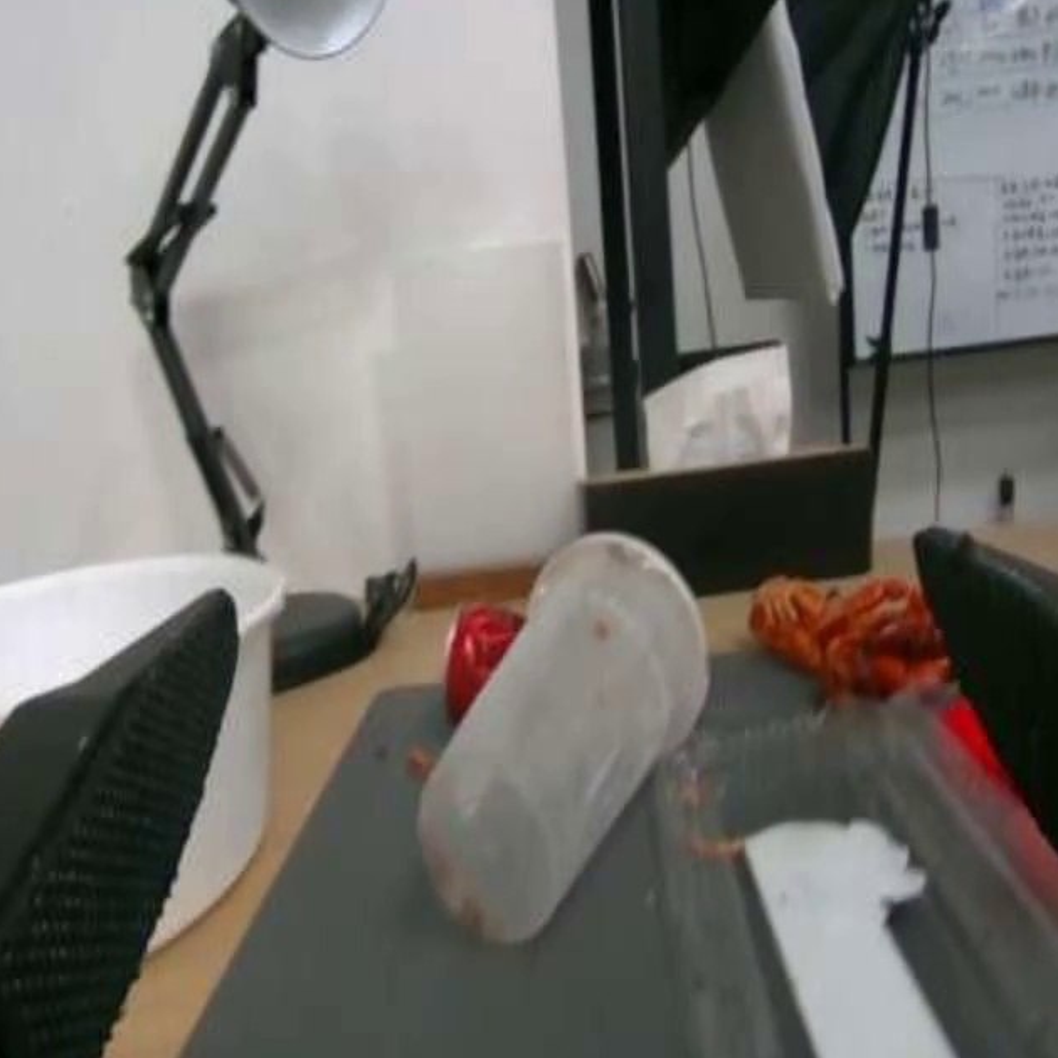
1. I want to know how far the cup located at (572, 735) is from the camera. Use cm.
The camera is 30.2 centimeters from the cup located at (572, 735).
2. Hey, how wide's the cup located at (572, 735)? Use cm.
roughly 7.5 centimeters
